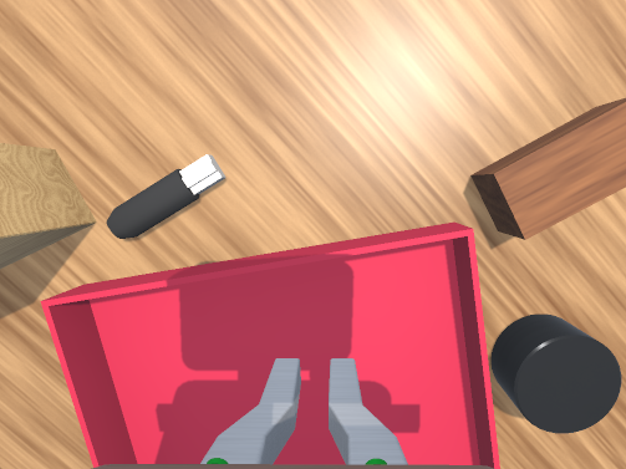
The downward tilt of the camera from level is 81 deg.
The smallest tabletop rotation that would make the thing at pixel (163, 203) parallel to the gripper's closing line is 31 deg.
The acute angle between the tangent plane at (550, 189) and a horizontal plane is 0 deg.
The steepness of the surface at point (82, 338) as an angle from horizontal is 90 deg.
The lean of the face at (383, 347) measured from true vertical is 90 deg.
